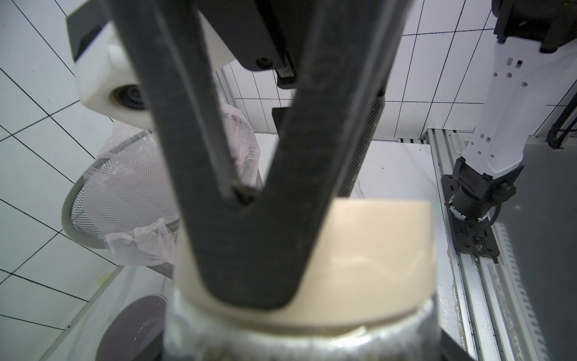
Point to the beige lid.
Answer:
(374, 250)

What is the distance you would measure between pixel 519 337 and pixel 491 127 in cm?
29.6

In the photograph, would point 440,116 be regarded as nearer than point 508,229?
No

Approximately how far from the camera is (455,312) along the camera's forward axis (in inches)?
13.15

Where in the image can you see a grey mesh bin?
(125,187)

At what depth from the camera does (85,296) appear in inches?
17.65

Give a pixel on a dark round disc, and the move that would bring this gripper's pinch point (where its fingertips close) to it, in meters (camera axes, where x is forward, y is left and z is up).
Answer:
[131, 325], offset (0.265, 0.298, -0.189)

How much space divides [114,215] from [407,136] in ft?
2.511

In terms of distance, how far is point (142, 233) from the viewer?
0.606 ft

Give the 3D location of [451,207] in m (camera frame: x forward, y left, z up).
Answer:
(0.437, -0.328, -0.053)

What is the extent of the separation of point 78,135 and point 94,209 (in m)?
0.288

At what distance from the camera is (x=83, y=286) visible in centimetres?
44.5

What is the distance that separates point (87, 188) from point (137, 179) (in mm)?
66

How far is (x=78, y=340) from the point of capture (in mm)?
390

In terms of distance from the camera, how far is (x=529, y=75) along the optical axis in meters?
0.234

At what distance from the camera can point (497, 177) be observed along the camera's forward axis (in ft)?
1.088

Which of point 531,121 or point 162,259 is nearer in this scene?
point 162,259

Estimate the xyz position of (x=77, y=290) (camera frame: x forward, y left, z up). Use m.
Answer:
(0.436, 0.476, -0.218)

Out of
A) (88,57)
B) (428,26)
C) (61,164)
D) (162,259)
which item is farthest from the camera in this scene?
(428,26)

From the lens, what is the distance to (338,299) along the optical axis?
56 millimetres
